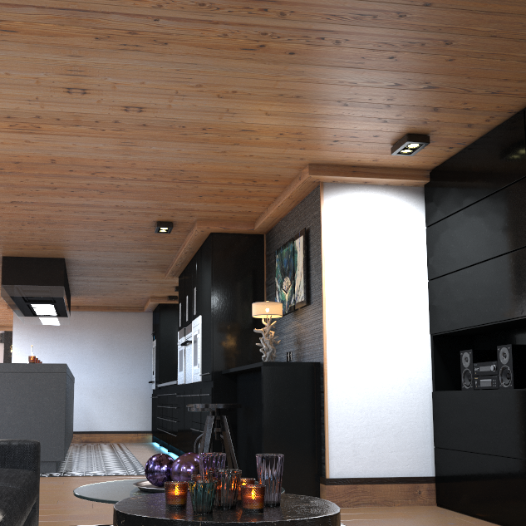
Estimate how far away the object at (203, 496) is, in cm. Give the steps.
Endpoints: (200, 479), (200, 514)
Physical size ≈ 11.0 cm
Size in the image = 514 − 479 = 35 px
Focal length ≈ 740 px
Distance = focal length × physical size / size in the image = 740 × 11.0 / 35 = 232.6 cm
